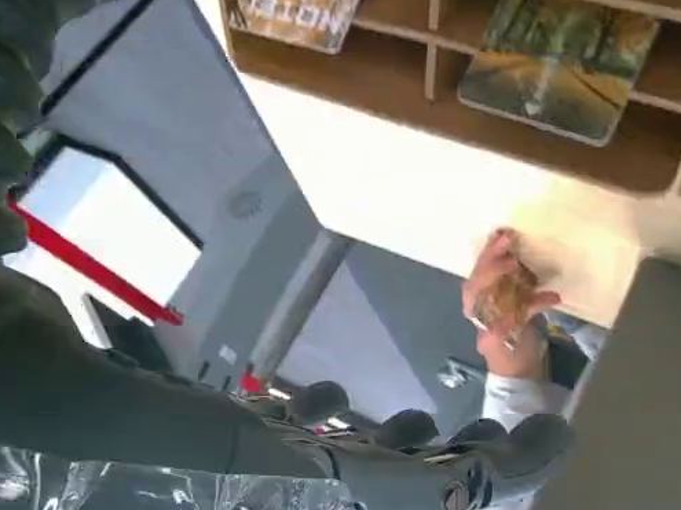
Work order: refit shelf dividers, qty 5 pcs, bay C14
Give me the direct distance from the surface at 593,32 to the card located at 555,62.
About 1.5 cm, straight-line.
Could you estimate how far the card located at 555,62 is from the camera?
Its depth is about 18.4 cm.
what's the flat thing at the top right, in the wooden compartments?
It's a rounded-corner card or panel printed with a tree-lined road in autumn colours.
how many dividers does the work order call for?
5 pcs
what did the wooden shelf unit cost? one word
Unknown
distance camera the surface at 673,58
18.1 cm or so.
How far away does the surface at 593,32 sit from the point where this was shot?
Roughly 18.2 cm.
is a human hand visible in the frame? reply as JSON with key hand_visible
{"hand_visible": true}
